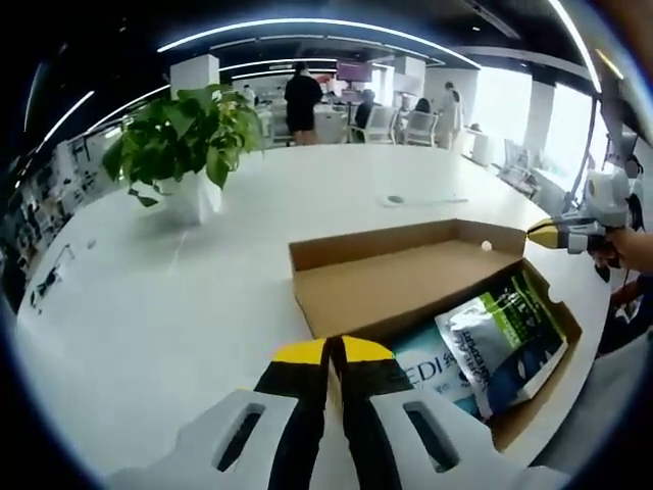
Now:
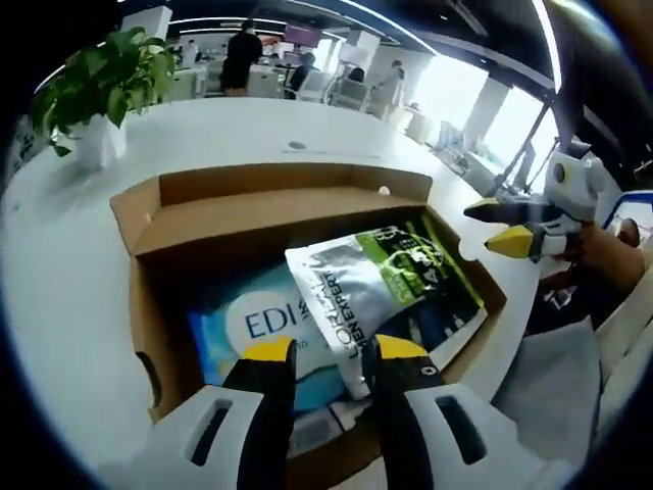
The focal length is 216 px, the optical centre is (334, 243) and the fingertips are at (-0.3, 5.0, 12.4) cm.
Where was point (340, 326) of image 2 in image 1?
[475, 369]
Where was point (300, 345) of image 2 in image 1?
[444, 387]
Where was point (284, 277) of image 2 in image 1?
[431, 337]
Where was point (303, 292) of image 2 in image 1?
[451, 348]
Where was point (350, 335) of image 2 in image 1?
[481, 375]
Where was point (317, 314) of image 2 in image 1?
[461, 363]
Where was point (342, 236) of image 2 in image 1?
[469, 299]
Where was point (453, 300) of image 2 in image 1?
[545, 339]
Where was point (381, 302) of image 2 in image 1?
[500, 348]
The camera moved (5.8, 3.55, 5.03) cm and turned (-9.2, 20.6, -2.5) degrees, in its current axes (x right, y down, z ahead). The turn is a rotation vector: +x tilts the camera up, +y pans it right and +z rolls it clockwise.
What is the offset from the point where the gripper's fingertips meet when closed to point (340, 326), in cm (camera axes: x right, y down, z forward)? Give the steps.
Same point in image 1: (475, 369)
Lens distortion: too large to triangulate
Estimated depth ~ 13.8 cm
Right of the camera ~ 0.4 cm
Down from the camera ~ 5.6 cm
From the fingertips = (right, down, depth) - fingertips = (0.4, 5.6, 13.8) - (-0.3, 5.0, 12.4) = (0.7, 0.6, 1.4) cm
If I closed now, would that point be between the fingertips? maybe
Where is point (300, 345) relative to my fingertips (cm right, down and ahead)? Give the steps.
Same point in image 1: (444, 387)
Lens distortion: too large to triangulate
Estimated depth ~ 14.0 cm
Right of the camera ~ -2.4 cm
Down from the camera ~ 7.2 cm
From the fingertips = (right, down, depth) - fingertips = (-2.4, 7.2, 14.0) - (-0.3, 5.0, 12.4) = (-2.1, 2.2, 1.6) cm
If I closed now, would that point be between the fingertips? no
